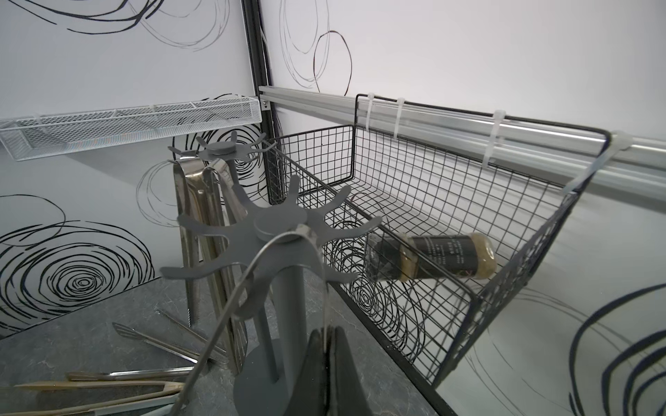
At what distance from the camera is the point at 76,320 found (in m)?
0.535

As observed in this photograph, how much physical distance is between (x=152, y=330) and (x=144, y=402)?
159 millimetres

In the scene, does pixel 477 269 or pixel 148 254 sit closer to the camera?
pixel 477 269

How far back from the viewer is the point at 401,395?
1.328 ft

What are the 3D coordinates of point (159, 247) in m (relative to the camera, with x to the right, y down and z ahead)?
(-0.484, 0.109, 0.676)

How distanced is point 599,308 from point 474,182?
15.1cm

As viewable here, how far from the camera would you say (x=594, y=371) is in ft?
0.768

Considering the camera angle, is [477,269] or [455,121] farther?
[455,121]

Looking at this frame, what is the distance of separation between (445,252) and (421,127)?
143 mm

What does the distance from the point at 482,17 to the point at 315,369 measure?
0.305m

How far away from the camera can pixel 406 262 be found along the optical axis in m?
0.198

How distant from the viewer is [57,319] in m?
0.538

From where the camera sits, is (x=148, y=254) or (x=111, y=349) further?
(x=148, y=254)

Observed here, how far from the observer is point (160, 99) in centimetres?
55.3

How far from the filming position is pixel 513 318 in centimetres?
28.7

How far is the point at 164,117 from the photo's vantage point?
545 millimetres

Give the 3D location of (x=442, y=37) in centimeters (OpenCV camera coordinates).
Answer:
(12.9, -17.5, 25.8)

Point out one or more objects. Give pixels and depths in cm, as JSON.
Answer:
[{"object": "jar", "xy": [433, 255], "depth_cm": 20.0}]
